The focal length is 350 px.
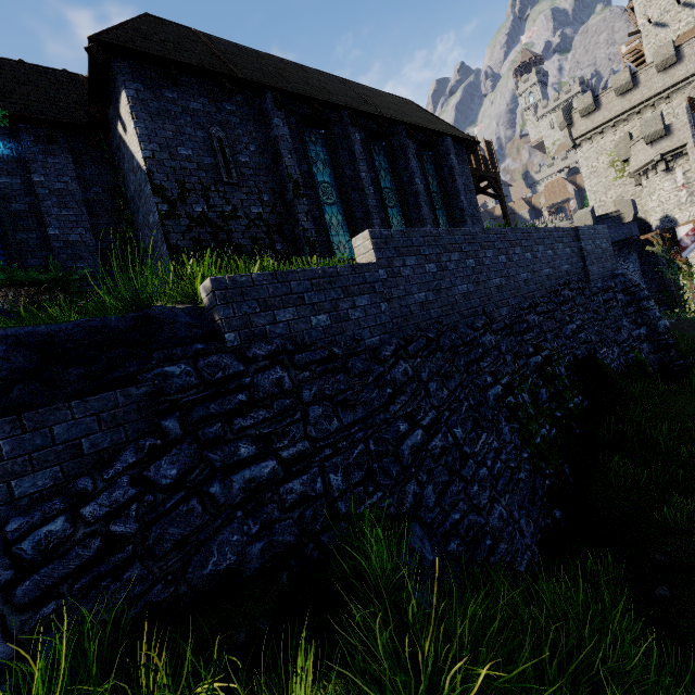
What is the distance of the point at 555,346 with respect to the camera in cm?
960

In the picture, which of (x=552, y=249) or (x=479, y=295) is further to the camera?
(x=552, y=249)

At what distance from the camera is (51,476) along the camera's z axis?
3.32m

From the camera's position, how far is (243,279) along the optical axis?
473 centimetres

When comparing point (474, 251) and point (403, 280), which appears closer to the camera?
point (403, 280)

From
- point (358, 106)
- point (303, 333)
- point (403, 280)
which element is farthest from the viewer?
point (358, 106)

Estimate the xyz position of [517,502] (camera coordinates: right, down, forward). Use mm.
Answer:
(3227, 2938, 6598)

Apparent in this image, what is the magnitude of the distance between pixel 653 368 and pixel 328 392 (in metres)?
13.8

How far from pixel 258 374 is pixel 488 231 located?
713 centimetres

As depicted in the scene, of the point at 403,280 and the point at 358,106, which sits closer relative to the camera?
the point at 403,280

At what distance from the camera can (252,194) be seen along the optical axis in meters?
10.1

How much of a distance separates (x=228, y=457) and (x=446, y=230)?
253 inches

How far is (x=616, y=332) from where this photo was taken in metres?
12.2

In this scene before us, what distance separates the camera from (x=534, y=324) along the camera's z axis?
368 inches

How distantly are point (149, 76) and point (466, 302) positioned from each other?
31.9 ft

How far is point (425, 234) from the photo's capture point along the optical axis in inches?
285

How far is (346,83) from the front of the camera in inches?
584

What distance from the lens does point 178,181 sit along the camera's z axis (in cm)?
888

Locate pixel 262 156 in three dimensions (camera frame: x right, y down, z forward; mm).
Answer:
(-2562, -5729, 10445)

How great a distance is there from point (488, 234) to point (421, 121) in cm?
992

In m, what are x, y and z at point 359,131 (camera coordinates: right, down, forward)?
(0.46, -7.95, 12.82)

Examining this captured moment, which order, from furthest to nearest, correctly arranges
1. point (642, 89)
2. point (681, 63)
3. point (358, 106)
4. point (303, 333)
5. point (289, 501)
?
point (642, 89)
point (681, 63)
point (358, 106)
point (303, 333)
point (289, 501)

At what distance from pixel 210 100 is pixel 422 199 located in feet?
27.2
